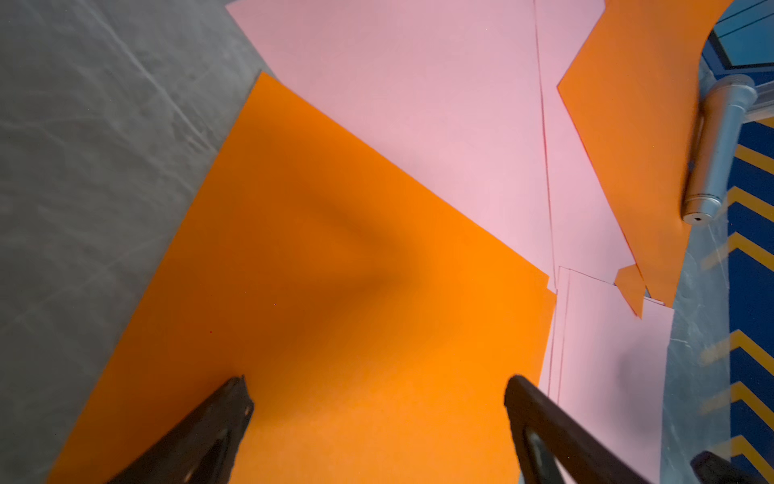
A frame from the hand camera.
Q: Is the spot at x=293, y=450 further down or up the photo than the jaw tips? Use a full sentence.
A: The spot at x=293, y=450 is further down in the photo.
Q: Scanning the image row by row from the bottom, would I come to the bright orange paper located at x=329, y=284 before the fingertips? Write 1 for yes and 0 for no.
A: 0.
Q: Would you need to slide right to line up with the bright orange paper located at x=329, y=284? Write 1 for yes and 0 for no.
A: 0
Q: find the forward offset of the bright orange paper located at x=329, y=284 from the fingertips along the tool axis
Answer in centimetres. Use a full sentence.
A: Looking down the gripper's axis, the fingertips are behind the bright orange paper located at x=329, y=284 by 3.2 centimetres.
